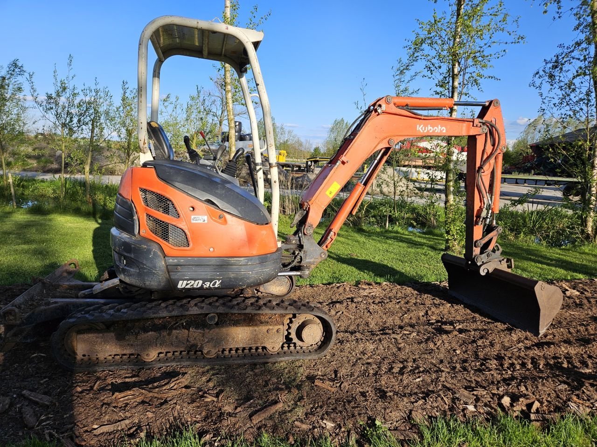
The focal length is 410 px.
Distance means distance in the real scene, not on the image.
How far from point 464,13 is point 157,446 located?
928 centimetres

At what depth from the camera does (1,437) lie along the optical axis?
8.82 feet

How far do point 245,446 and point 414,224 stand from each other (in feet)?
35.5

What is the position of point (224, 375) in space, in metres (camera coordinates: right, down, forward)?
(-0.64, 1.31, 3.50)

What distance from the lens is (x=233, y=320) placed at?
144 inches

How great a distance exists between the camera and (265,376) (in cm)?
352

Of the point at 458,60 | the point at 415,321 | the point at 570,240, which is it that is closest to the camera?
the point at 415,321

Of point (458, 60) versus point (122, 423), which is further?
point (458, 60)

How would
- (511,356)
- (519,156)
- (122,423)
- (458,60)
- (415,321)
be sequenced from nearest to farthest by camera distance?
(122,423), (511,356), (415,321), (458,60), (519,156)

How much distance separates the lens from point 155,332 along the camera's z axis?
3553mm

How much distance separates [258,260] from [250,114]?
1.67 metres

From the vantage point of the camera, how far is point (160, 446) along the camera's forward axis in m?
2.57

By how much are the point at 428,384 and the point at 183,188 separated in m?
2.67

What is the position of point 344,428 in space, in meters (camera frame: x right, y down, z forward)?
(0.33, 1.45, 2.87)

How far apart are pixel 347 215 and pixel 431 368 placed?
2064 mm

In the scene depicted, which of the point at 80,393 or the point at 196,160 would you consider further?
the point at 196,160

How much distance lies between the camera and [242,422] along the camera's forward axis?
2.90 meters

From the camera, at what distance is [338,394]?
3.30 metres

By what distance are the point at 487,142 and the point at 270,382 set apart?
3.95 metres

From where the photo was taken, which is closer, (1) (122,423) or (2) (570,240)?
(1) (122,423)

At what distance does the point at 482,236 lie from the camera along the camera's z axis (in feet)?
17.6

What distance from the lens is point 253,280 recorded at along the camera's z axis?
12.0 ft

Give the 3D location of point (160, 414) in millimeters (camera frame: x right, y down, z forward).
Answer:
(-1003, 1389, 2957)
